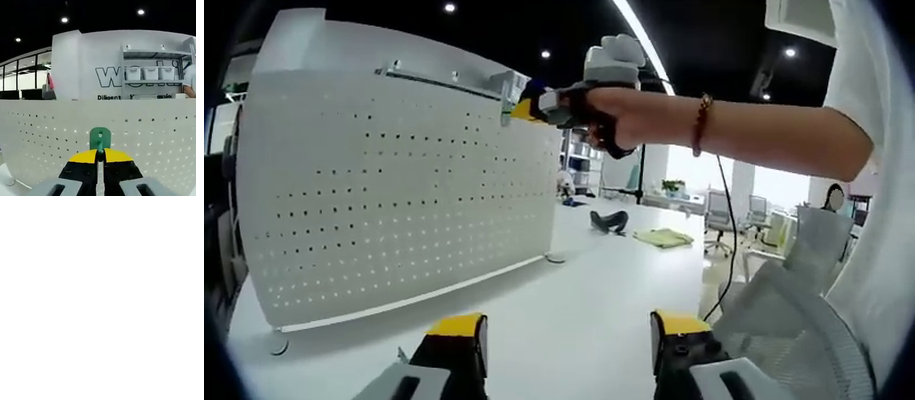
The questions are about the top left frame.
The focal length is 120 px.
Looking at this photo, what's the depth of the white pegboard near <154, 135>?
(A) 1 inch (B) 8 inches (C) 3 inches (D) 5 inches
B
Need the camera-distance difference: point <67, 52> minus the green hook near <99, 138>.
(A) 451 inches (B) 43 inches (C) 207 inches (D) 95 inches
D
If I'm looking through this camera, how far away is point <70, 86>?
(A) 57 inches (B) 102 inches
B
Need the closer of point <66, 4> and point <18, 121> to the camera.
(A) point <66, 4> (B) point <18, 121>
B
